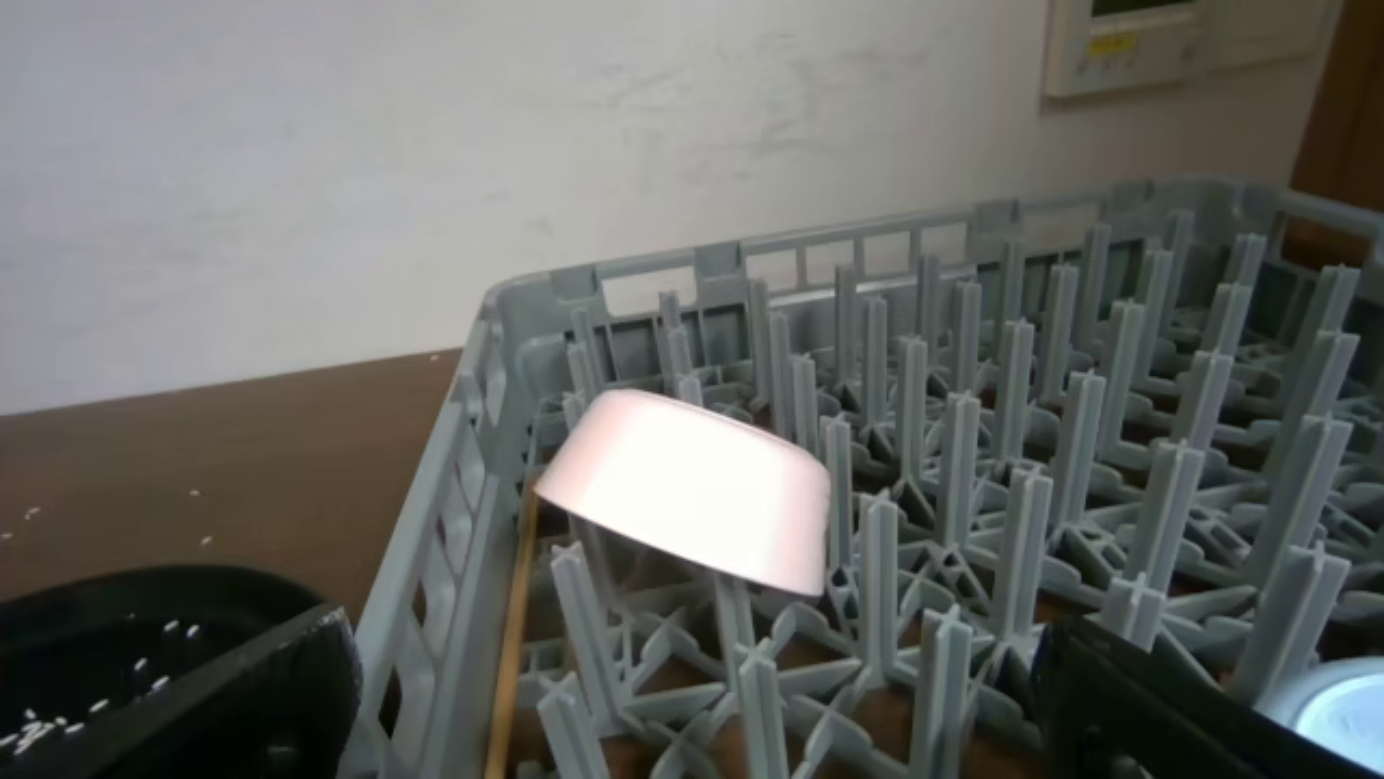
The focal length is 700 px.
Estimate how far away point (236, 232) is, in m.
0.574
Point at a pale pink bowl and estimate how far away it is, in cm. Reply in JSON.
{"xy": [664, 472], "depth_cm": 23.6}
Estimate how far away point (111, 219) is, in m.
0.563
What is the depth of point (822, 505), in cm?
26.3
